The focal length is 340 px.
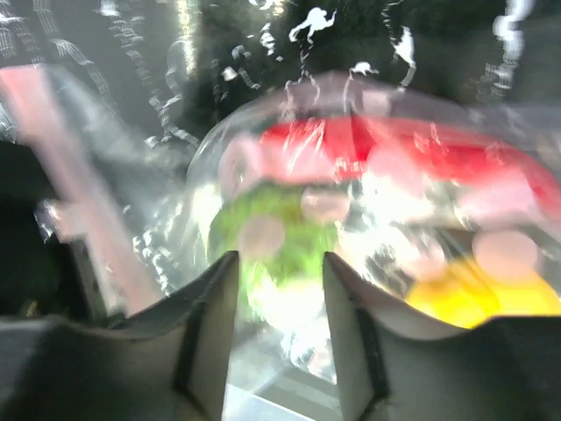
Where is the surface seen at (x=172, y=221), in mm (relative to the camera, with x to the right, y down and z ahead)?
(-94, 6, 290)

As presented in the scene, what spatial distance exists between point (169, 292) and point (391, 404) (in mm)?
343

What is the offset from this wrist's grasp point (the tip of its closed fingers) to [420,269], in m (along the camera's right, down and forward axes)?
(0.075, 0.010, 0.034)

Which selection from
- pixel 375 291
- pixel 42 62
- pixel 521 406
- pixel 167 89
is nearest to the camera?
pixel 521 406

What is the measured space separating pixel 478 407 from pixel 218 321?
3.21 inches

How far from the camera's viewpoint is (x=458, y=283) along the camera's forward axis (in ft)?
0.562

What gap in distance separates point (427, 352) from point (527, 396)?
0.046 ft

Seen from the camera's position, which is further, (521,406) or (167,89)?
(167,89)

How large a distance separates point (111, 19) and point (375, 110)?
0.156 metres

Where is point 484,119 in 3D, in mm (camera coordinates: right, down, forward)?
(91, -43, 154)

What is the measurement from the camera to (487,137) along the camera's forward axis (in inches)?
6.20

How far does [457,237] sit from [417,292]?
0.117 ft

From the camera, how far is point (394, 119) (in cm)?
16.4

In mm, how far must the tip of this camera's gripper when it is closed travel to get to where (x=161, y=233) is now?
191

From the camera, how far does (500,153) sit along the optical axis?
15.6 cm

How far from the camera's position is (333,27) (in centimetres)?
15.3

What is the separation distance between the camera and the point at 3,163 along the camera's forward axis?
0.125 metres

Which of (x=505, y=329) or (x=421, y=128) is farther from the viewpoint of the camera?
(x=421, y=128)

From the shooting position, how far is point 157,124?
0.746ft

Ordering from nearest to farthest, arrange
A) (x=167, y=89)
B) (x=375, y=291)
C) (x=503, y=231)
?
(x=375, y=291) → (x=503, y=231) → (x=167, y=89)

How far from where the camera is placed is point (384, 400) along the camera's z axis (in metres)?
0.066

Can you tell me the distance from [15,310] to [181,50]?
0.147 meters

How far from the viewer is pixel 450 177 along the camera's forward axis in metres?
0.159

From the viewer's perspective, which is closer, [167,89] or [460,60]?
[460,60]

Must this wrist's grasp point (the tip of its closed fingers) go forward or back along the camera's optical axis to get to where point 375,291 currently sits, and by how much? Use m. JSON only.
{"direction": "back", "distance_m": 0.051}

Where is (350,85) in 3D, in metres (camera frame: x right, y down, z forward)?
(0.032, -0.062, 0.166)

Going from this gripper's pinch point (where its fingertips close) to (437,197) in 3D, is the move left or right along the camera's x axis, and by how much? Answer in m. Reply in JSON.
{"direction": "right", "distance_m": 0.076}
